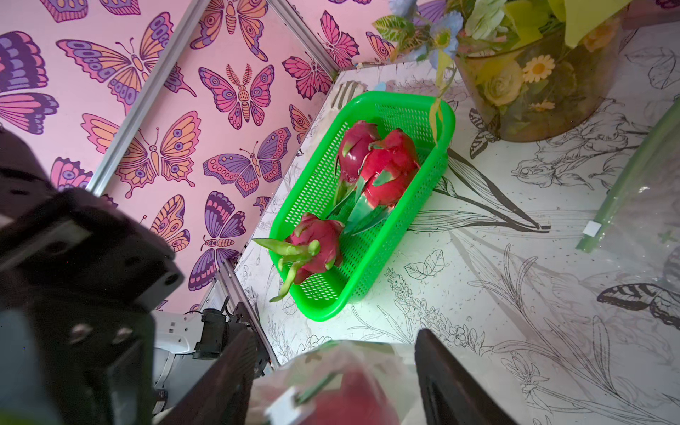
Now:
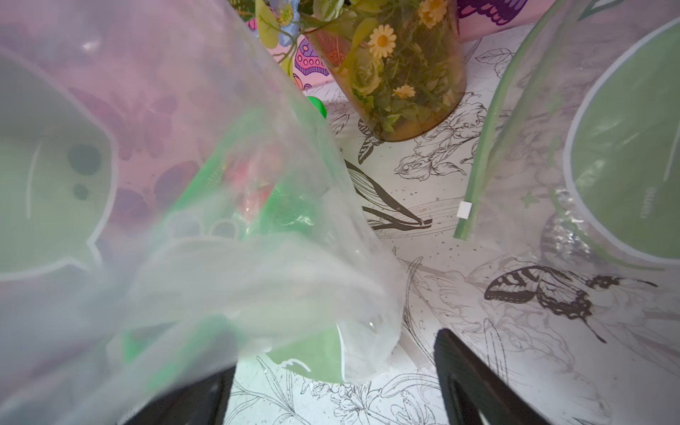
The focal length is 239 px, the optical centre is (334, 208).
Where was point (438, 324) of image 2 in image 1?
[548, 312]
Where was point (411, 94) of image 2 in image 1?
[550, 107]
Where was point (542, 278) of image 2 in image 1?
[658, 295]
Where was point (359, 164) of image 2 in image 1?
[471, 158]
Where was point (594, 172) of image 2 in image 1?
out of view
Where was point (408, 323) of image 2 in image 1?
[519, 306]
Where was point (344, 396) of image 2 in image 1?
[459, 345]
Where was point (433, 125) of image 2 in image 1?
[561, 132]
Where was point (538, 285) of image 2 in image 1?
[653, 299]
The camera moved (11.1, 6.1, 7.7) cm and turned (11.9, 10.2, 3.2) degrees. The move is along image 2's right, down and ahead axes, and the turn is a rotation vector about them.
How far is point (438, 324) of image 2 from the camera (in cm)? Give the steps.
In image 1: (548, 312)
Lens distortion: small, but non-square pixels can throw off triangulation
Estimated depth ≈ 20.5 cm
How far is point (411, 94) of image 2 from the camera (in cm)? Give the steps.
In image 1: (550, 107)
Lens distortion: small, but non-square pixels can throw off triangulation
Estimated depth ≈ 27.1 cm
